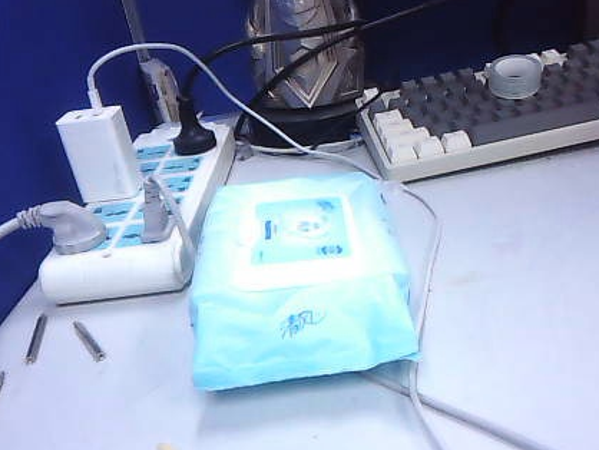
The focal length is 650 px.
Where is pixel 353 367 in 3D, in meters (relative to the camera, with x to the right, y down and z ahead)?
(0.028, 0.073, 0.333)

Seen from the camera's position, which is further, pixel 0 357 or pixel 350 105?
pixel 350 105

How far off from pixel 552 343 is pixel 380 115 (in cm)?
31.1

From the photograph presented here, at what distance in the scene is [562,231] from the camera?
1.461ft

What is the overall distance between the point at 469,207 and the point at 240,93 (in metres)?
0.34

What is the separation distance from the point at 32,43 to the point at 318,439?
1.368ft

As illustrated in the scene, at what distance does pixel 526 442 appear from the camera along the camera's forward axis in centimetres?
29.2

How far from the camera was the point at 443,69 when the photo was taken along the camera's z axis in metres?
0.75

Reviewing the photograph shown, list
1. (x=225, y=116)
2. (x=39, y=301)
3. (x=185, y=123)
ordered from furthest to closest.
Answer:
(x=225, y=116), (x=185, y=123), (x=39, y=301)

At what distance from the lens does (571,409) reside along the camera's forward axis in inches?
12.02

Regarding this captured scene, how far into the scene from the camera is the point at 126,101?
0.73 metres

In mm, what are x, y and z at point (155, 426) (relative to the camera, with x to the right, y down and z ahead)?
(-76, 107, 351)

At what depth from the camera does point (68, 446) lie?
351mm

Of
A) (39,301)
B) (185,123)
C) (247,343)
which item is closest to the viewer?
(247,343)

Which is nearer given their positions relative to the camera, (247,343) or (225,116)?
(247,343)

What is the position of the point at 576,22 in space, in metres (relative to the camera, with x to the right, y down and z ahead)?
(0.308, -0.226, 0.709)

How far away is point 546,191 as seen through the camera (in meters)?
0.50

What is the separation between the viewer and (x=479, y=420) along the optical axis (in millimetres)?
309

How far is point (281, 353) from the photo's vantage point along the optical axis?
1.106 feet

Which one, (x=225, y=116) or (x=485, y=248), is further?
(x=225, y=116)

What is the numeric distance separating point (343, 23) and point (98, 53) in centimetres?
25.2

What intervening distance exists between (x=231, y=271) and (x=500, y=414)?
166 mm

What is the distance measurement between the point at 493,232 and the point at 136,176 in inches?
11.43
